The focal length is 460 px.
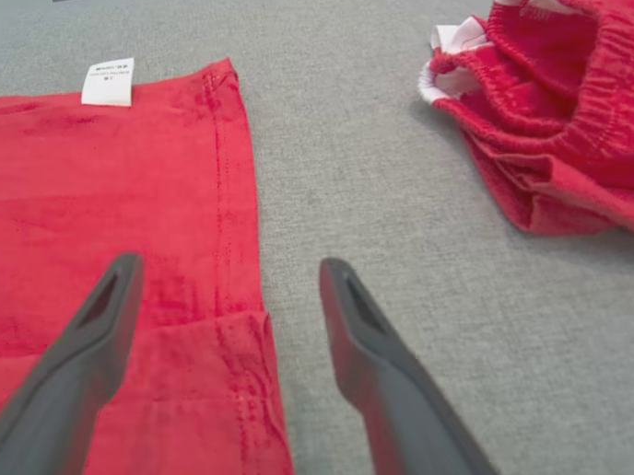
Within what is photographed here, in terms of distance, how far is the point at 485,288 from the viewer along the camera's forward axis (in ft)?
0.60

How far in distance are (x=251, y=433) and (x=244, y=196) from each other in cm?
9.8

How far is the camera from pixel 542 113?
218mm

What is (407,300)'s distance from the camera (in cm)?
17.6

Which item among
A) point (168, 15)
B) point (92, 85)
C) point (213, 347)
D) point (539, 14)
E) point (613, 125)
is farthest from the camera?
point (168, 15)

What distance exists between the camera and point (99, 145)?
0.21m

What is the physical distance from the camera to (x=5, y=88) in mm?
243

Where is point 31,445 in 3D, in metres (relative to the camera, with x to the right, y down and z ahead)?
(-0.039, 0.029, 0.055)

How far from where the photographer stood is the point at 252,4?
32.3 centimetres

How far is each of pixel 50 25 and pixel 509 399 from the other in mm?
361

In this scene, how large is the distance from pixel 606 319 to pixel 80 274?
0.20 meters

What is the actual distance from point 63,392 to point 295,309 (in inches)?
4.31

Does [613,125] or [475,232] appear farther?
[475,232]

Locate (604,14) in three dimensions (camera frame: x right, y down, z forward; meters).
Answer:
(0.101, -0.079, 0.176)

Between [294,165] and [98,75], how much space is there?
0.12 m

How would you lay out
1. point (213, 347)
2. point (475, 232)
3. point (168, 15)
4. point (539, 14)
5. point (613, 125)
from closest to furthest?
point (213, 347), point (613, 125), point (475, 232), point (539, 14), point (168, 15)

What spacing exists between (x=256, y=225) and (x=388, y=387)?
119mm

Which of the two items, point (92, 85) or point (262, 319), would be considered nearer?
point (262, 319)

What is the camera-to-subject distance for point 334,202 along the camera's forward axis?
19.9 cm

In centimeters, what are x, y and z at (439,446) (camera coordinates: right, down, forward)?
(1.7, 3.0, 6.8)

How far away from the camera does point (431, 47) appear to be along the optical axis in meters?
0.28

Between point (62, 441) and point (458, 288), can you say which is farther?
point (458, 288)

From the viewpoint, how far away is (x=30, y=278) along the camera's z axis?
0.538 ft
